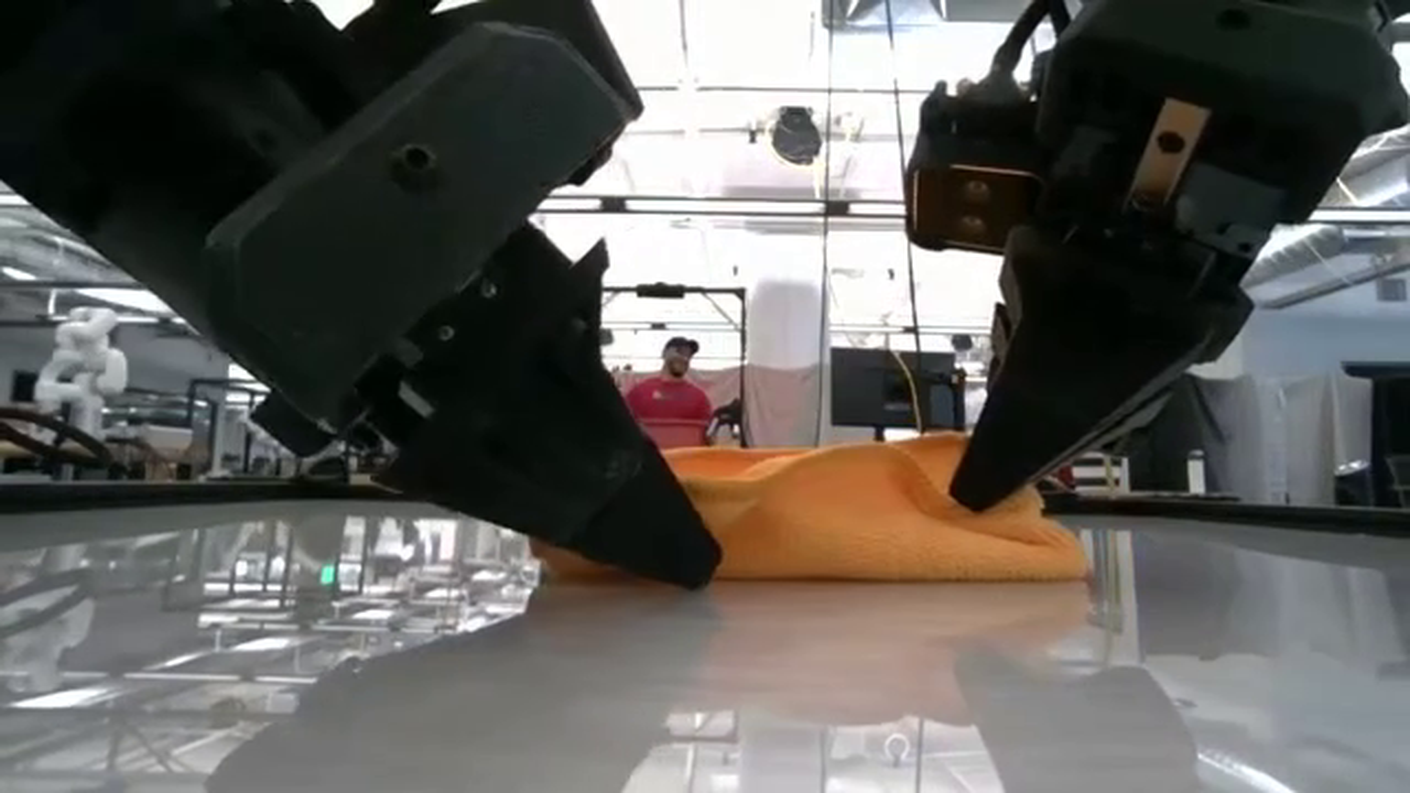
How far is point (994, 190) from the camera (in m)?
0.24
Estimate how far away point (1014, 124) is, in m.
0.22
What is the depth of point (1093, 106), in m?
0.18
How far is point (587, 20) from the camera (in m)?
0.16
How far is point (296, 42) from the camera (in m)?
0.14
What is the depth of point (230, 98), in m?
0.13
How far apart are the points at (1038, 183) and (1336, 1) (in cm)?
10.0
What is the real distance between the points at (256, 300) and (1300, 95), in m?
0.18
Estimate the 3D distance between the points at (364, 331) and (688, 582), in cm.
10.4
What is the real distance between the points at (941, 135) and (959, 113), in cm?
1.4
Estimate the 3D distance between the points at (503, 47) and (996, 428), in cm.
17.3
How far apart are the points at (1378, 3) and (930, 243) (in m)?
0.15
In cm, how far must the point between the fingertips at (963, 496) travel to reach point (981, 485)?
0.7
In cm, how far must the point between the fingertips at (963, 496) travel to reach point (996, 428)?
2.2
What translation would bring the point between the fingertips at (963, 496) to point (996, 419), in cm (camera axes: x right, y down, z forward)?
0.8, -2.3, -0.3
